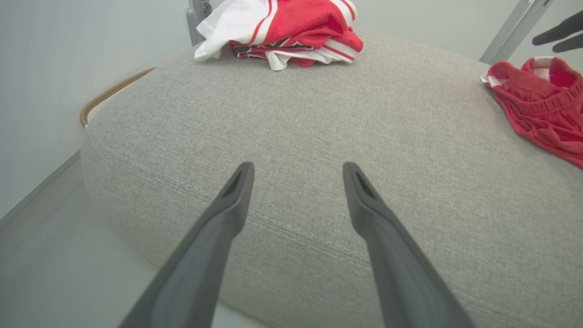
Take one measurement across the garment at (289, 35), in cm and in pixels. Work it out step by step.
Physical size ≈ 20.7 cm
Endpoints: (202, 35), (355, 35)
Size in the image = 355 - 202 = 153 px
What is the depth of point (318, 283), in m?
0.18
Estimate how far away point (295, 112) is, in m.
0.23
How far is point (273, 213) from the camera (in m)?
0.18
